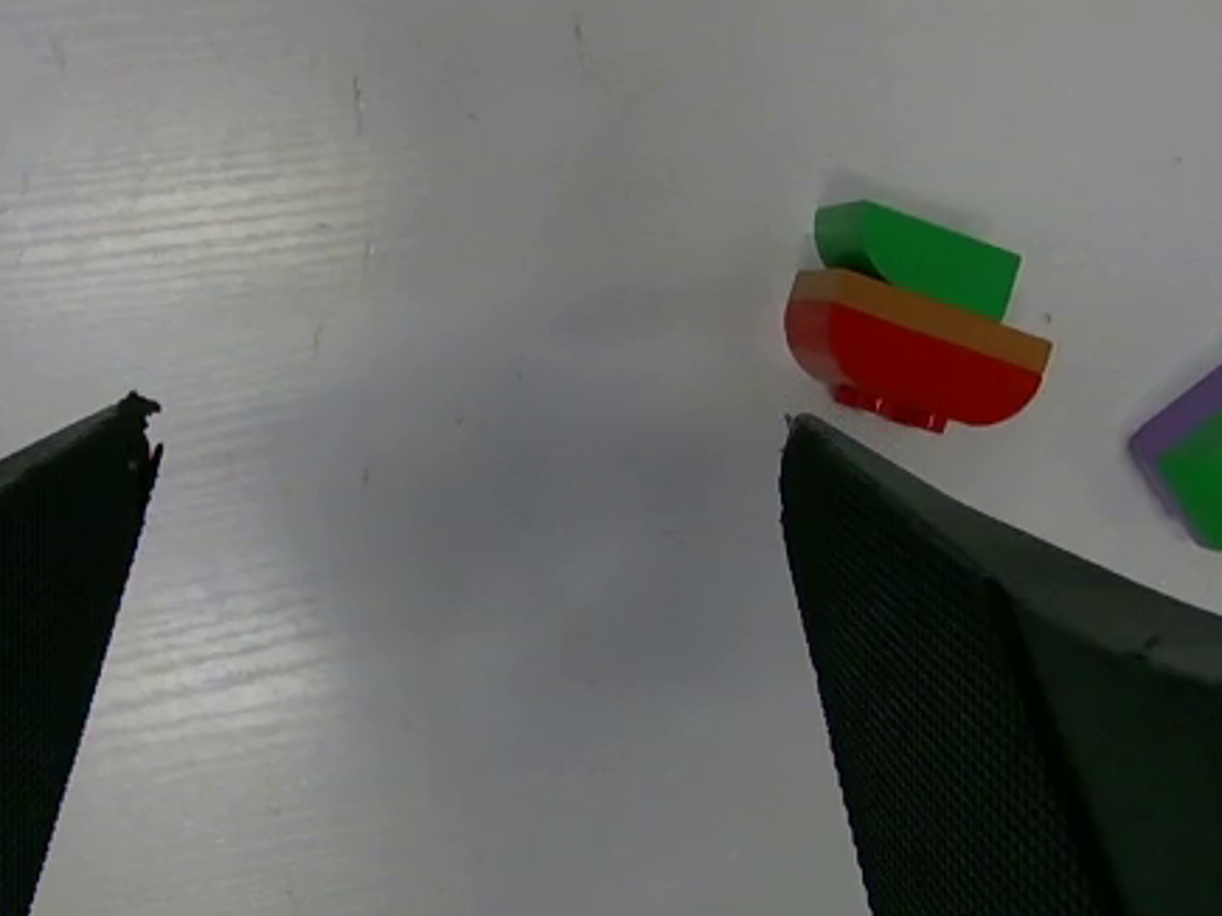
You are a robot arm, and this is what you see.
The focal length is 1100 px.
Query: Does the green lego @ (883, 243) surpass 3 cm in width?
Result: no
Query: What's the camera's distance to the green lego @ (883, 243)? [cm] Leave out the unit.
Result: 29.1
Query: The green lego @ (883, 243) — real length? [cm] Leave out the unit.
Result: 5.4
